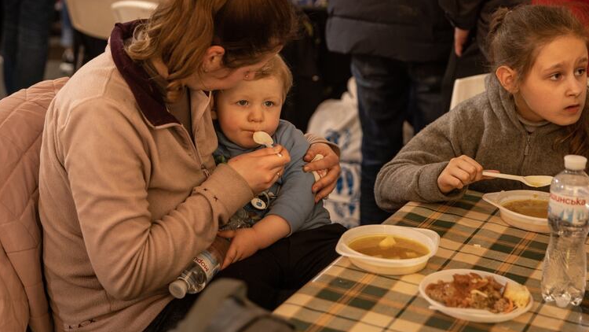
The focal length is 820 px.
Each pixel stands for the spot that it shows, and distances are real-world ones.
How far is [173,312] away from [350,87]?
2.34 m

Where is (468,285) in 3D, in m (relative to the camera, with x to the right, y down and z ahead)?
(0.29, 0.20, 1.36)

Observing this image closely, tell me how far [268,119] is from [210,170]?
0.25m

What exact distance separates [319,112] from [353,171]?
322 millimetres

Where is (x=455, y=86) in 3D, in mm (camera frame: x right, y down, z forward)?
(452, -222, 2308)

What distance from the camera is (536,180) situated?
71.4 inches

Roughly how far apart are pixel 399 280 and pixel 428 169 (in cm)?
50

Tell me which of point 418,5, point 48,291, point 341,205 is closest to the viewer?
point 48,291

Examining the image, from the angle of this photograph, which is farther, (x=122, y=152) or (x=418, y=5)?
(x=418, y=5)

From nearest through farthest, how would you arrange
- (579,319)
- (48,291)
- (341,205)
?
(579,319)
(48,291)
(341,205)

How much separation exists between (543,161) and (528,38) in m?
0.30

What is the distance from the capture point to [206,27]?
1.55 meters

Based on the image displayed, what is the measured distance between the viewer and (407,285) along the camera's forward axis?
4.58 ft

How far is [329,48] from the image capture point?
11.2 ft

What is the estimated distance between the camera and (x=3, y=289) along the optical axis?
1.55m

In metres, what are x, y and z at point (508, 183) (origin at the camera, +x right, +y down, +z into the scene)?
(0.53, 0.04, 2.02)

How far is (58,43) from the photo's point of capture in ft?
23.4

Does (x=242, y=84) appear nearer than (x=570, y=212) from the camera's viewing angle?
No

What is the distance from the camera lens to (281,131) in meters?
2.06

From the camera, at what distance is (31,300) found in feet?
5.36

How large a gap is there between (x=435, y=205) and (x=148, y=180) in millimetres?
643

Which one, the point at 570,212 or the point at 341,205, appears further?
the point at 341,205

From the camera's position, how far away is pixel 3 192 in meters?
1.58
